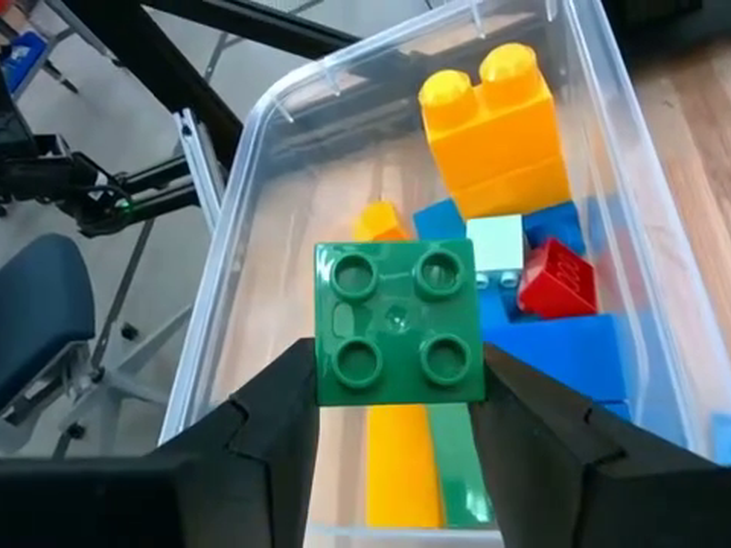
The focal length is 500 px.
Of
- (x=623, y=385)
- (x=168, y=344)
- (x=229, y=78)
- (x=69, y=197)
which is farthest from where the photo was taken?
(x=229, y=78)

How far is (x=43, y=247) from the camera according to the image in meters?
1.347

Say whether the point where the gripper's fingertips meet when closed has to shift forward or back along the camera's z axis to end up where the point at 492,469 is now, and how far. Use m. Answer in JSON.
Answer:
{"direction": "back", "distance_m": 0.020}

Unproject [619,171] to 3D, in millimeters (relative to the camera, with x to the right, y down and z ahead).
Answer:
(81, -33, 161)

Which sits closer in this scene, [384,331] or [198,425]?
[198,425]

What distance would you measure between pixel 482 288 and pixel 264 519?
9.49 inches

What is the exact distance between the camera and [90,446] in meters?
1.566

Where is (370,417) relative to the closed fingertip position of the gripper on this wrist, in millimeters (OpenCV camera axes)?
(-4, 63, 171)

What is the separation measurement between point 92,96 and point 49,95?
81.5cm

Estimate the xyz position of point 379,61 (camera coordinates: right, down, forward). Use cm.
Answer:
(0.8, -11.9, 27.8)

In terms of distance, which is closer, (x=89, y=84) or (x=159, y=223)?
(x=159, y=223)

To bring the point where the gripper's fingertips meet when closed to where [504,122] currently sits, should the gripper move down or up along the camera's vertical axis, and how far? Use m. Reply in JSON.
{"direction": "up", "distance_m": 0.095}

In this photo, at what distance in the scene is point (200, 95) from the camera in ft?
1.423

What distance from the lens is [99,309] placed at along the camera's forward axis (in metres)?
2.065

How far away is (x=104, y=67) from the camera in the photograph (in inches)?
144.14

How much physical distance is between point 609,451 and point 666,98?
14.38 inches

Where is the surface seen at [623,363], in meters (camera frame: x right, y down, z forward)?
(0.112, 0.039, 0.217)

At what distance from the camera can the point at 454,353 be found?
0.092 metres

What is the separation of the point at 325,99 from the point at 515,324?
0.171 metres

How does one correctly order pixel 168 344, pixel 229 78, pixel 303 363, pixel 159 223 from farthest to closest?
pixel 229 78 > pixel 159 223 > pixel 168 344 > pixel 303 363

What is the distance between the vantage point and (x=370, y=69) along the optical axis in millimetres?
283

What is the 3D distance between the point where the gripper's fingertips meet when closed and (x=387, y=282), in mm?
23

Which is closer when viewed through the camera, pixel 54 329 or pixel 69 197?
pixel 69 197

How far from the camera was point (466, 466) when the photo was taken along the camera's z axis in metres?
0.223

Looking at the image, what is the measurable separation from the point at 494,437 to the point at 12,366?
132.8 centimetres

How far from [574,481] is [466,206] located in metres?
0.247

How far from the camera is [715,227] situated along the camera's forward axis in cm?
28.7
